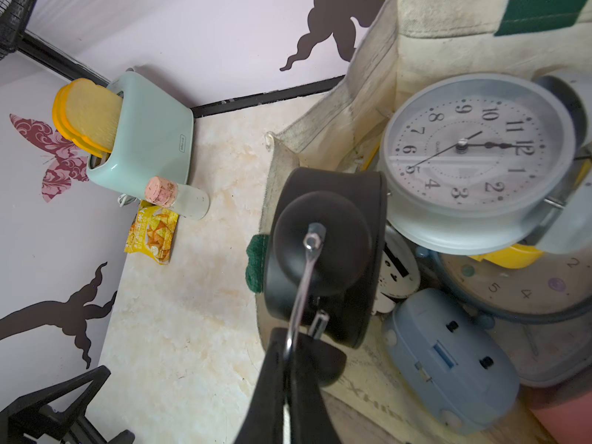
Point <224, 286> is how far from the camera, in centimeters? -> Depth: 46.5 cm.
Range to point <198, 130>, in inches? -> Somewhere near 23.8 in.
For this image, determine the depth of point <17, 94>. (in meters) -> Somewhere near 0.481 m.
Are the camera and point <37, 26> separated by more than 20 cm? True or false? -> True
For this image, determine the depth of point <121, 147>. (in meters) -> I'd say 0.435 m.
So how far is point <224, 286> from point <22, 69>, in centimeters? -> Around 59.3 cm.
